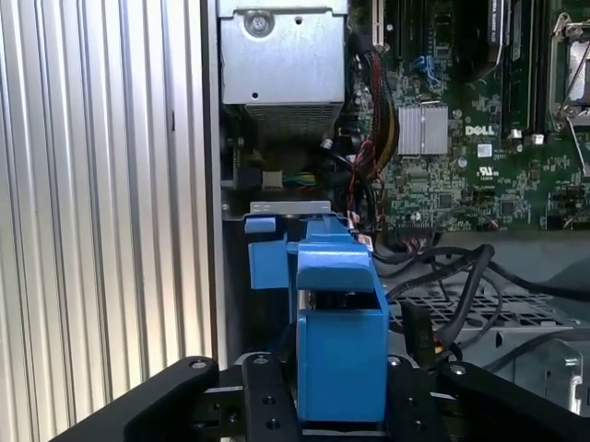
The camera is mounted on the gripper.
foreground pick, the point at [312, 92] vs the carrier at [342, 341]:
carrier at [342, 341]
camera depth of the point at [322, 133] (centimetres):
27.5
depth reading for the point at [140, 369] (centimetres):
35.3
